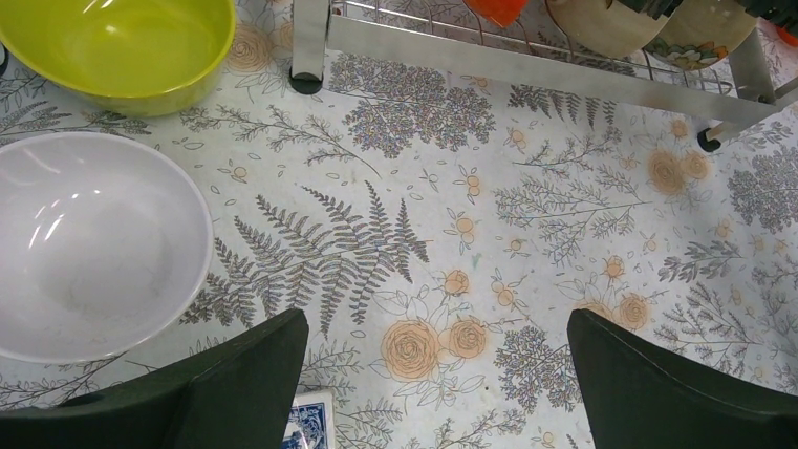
[request] In the direction the gripper is pointing, how far off is the beige bowl at <612, 30>? In mm, please.
[reply] Approximately 239 mm.
[request] you're the gripper. is the yellow-green bowl at <134, 52> less than 500 mm from your fingertips? Reply YES or NO.
[reply] YES.
[request] How far must the arm move sideways so the gripper is aligned with the white bowl at <106, 225>? In mm, please.
[reply] Left by 186 mm.
[request] How far does the TCP still need to travel forward to reach the level of the white bowl at <106, 225>? In mm, please.
[reply] Approximately 90 mm.
[request] Am I to the right of the beige bowl at <612, 30>, meaning I should slide left? Reply YES or NO.
[reply] NO.
